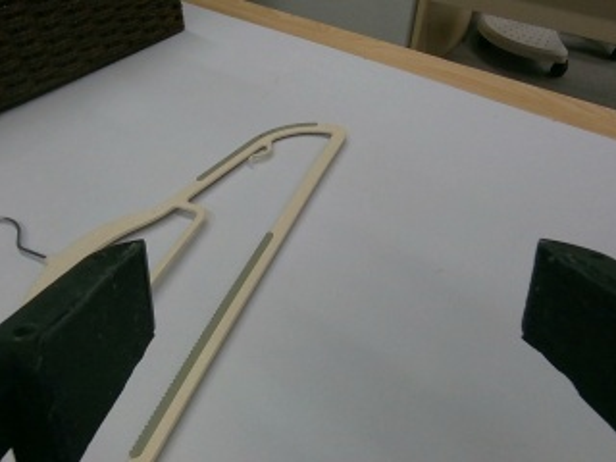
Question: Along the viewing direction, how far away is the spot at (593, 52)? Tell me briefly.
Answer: Looks like 1.755 metres.

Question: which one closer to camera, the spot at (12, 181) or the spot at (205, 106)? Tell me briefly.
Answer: the spot at (12, 181)

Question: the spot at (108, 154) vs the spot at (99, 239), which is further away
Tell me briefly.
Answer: It's the spot at (108, 154).

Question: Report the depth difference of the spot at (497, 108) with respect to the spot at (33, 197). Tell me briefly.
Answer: 0.085 metres more distance.

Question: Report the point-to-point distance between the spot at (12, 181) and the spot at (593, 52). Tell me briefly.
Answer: Around 2.141 metres.

